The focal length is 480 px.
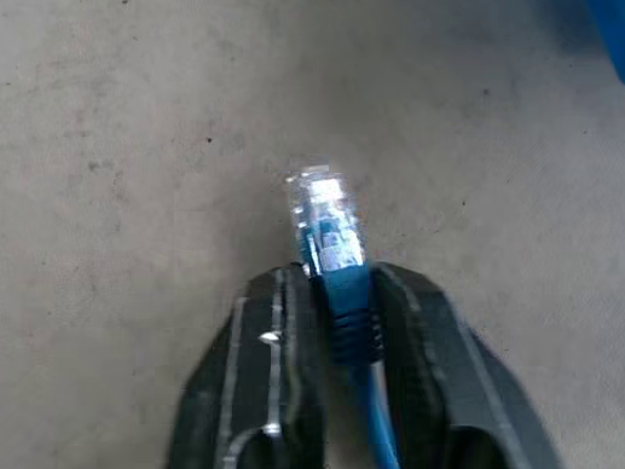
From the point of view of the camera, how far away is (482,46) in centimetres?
12.5

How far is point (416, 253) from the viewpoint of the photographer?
0.115 metres

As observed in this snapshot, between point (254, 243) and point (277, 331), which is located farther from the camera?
point (254, 243)

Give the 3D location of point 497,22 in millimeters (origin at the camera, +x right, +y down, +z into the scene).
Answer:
(48, -56, 126)

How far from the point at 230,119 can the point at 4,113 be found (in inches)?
2.29

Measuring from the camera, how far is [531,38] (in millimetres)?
126

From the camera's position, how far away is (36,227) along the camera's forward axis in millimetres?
110

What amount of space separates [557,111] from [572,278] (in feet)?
0.138

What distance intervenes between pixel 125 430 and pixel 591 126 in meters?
0.133

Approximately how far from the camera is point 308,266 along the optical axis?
0.319ft

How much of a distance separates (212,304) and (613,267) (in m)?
0.095

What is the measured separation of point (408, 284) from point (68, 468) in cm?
8.3

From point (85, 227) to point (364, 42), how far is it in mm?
84

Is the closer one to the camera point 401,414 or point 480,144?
point 401,414

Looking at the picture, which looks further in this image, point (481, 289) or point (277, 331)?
point (481, 289)

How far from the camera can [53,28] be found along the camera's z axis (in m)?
0.121

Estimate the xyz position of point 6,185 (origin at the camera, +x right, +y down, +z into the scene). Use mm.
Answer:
(-75, -12, 112)

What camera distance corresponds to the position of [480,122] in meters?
0.121

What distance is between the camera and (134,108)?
4.62 inches

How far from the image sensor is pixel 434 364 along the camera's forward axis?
67mm

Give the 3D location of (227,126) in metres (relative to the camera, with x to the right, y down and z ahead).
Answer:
(-0.021, -0.027, 0.117)
